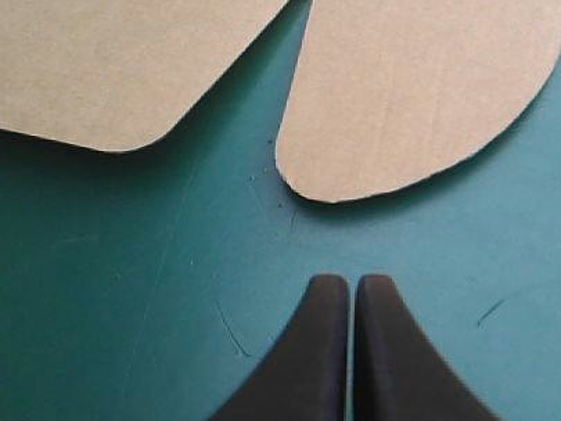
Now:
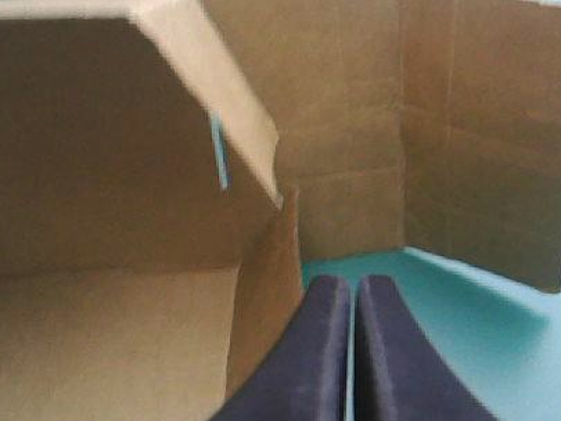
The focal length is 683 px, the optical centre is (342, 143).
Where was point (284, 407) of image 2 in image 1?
on the gripper
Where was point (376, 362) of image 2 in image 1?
on the gripper
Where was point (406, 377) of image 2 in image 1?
on the gripper
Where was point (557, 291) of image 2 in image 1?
out of view
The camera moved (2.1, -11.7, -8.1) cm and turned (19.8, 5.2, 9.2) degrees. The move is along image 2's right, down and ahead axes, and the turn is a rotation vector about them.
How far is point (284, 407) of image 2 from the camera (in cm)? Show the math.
Same point in image 1: it moves with the camera, so can't triangulate
Estimated depth ~ 7.8 cm
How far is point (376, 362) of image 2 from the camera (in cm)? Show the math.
Same point in image 1: it moves with the camera, so can't triangulate
Estimated depth ~ 8.9 cm
